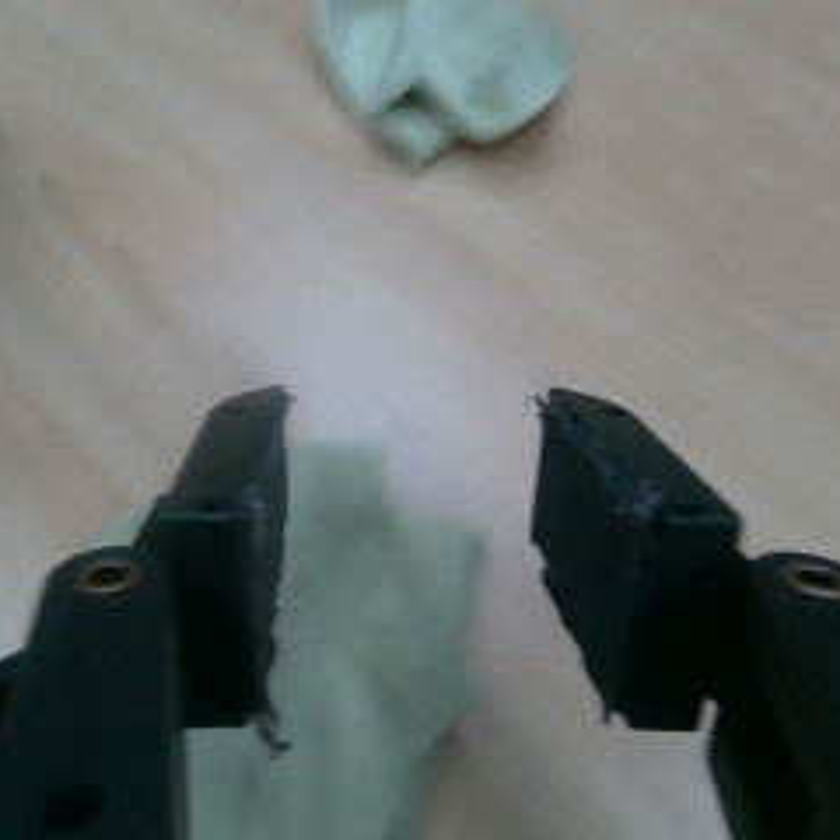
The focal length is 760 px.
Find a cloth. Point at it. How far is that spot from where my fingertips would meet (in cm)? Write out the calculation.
Where the fingertips would meet: at (398, 463), depth ≈ 11.2 cm
Cloth: at (449, 68), depth ≈ 26.7 cm
Forward = object depth - fingertip depth = 26.7 - 11.2 = 15.5 cm
Right of the fingertips ≈ 3.0 cm
Down from the fingertips ≈ -13.0 cm
Straight-line distance = √(forward² + right² + down²) = √(15.5² + 3.0² + (-13.0)²) = 20.5 cm
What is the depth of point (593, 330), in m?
0.230
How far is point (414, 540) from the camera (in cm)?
19.1
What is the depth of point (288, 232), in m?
0.242
